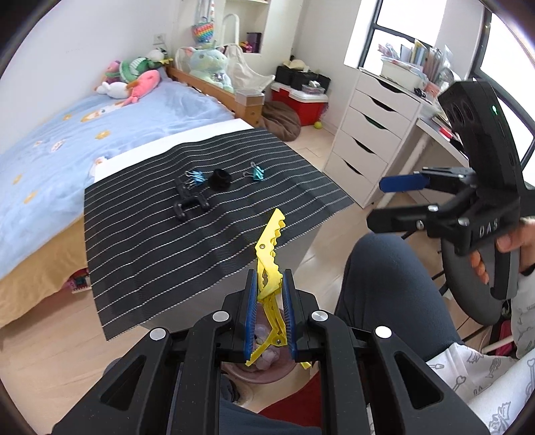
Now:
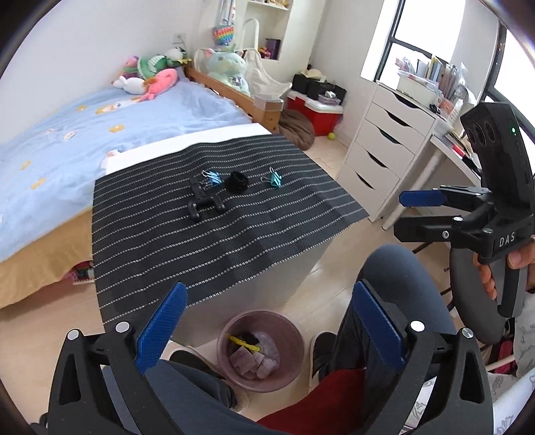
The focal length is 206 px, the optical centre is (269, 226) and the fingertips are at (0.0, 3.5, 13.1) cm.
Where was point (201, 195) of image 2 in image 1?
[186, 195]
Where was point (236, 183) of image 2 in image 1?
[219, 180]
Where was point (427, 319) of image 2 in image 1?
[416, 304]
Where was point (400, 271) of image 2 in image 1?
[387, 257]
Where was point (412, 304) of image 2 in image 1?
[401, 290]
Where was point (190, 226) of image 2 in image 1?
[176, 226]
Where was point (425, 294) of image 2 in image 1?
[415, 280]
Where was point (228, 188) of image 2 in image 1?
[212, 186]
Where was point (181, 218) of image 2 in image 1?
[168, 218]
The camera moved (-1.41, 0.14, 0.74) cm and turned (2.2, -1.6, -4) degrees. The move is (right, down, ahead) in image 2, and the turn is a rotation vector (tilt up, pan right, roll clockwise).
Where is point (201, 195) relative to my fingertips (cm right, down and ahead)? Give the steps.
In image 1: (186, 195)
Lens distortion: small
Without the rotation = (186, 195) rotated by (-2.2, 1.6, 4) degrees = (195, 198)
Disparity in x = 195 − 201 = -6 px, too small to triangulate
Depth by eye ≈ 28.4 cm
Right of the camera ≈ -9.8 cm
Down from the camera ≈ -4.5 cm
Offset = (right, down, depth) − fingertips = (-9.8, -4.5, 28.4) − (0.0, 3.5, 13.1) = (-9.8, -8.0, 15.3) cm
Between the fingers? no
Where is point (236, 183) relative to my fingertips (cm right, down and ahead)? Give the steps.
In image 1: (219, 180)
Lens distortion: small
Without the rotation = (219, 180) rotated by (-2.2, 1.6, 4) degrees = (228, 185)
Disparity in x = 228 − 236 = -8 px, too small to triangulate
Depth by eye ≈ 30.2 cm
Right of the camera ≈ -5.1 cm
Down from the camera ≈ -6.6 cm
Offset = (right, down, depth) − fingertips = (-5.1, -6.6, 30.2) − (0.0, 3.5, 13.1) = (-5.1, -10.1, 17.1) cm
Between the fingers? no
